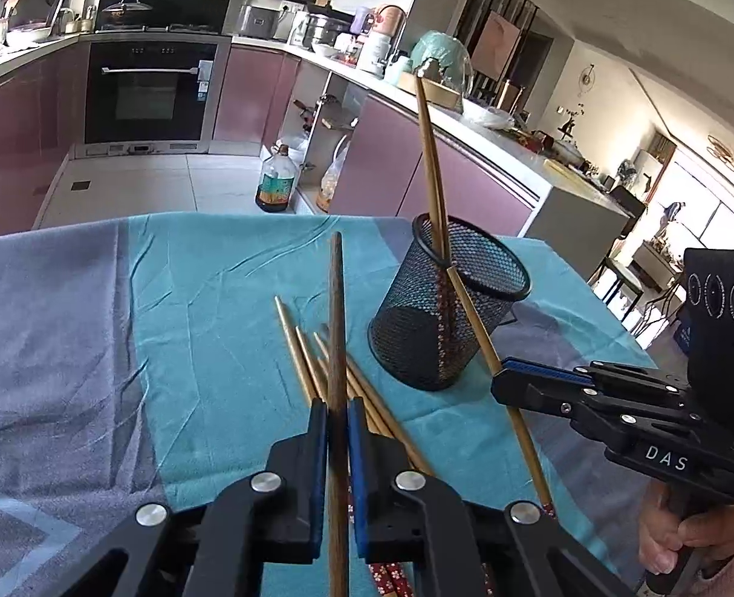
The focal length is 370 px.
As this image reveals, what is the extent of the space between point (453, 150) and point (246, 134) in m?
1.572

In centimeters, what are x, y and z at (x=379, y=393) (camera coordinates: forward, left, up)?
(20.6, -0.8, -5.3)

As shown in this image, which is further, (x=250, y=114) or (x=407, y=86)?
(x=250, y=114)

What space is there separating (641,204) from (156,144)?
129.16 inches

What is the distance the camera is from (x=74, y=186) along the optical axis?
4.327 feet

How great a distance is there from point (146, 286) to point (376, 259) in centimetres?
18.1

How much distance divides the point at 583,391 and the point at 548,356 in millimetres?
177

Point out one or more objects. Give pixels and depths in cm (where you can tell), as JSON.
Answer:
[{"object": "dark brown chopstick", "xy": [338, 311]}, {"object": "teal-and-grey tablecloth", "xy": [28, 318], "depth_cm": 14.5}]

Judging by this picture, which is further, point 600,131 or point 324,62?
point 600,131

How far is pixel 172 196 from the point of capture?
1503mm

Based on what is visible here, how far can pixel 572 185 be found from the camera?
74.4 centimetres

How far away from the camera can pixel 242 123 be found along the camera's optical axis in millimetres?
1906

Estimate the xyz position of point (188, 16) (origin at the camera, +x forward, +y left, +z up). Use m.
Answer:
(1.508, 0.975, 1.660)

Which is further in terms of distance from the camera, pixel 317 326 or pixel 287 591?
pixel 317 326

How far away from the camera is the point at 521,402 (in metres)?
0.136

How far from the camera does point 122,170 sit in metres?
1.542

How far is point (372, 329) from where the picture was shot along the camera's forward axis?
227 millimetres

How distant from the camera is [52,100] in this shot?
3.430ft
